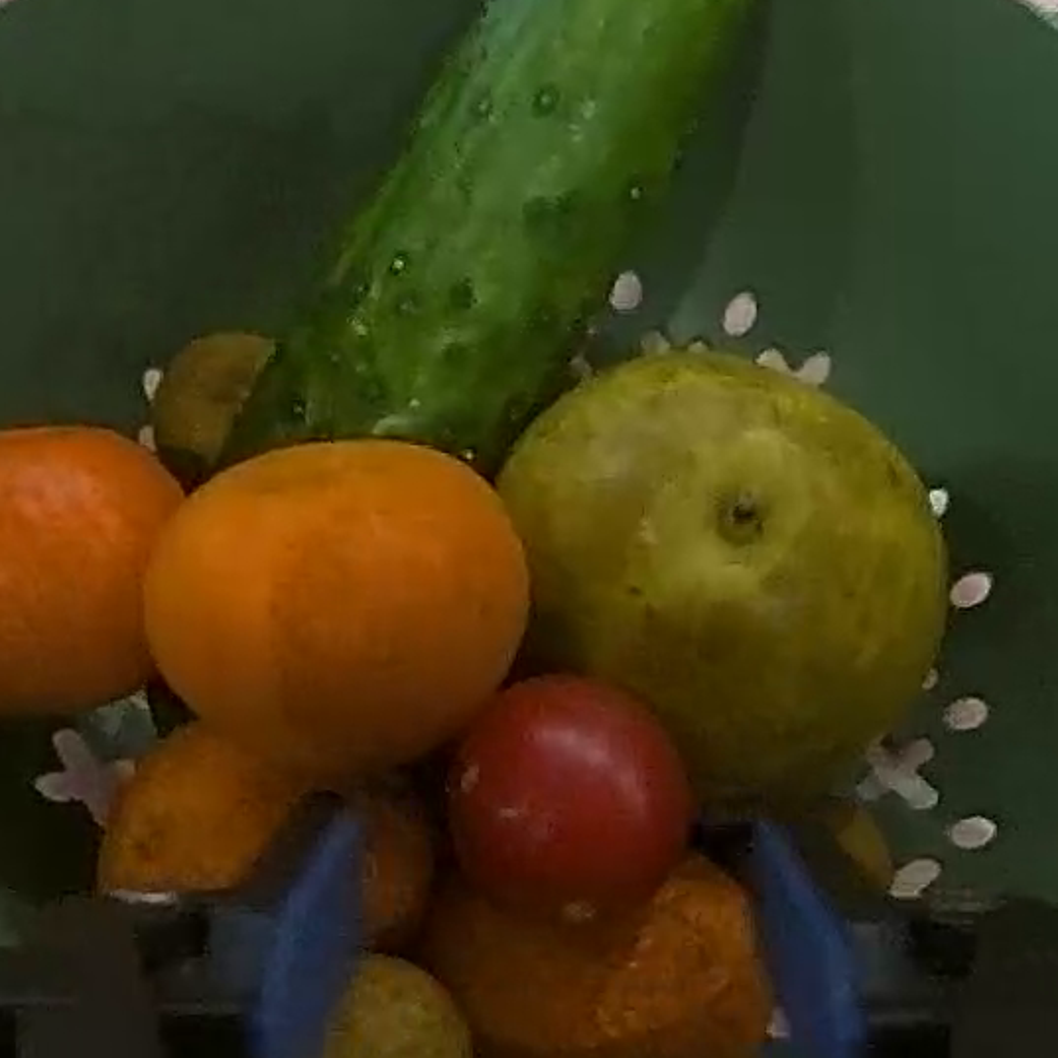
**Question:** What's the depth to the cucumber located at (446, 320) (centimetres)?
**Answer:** 18.7 centimetres

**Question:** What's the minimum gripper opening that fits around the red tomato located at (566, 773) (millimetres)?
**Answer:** 26 millimetres

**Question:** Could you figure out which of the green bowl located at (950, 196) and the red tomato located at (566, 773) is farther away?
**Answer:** the green bowl

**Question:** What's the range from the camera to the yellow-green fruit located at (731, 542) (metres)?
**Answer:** 0.166 metres

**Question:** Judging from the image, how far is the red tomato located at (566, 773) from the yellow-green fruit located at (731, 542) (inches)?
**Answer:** 1.3 inches

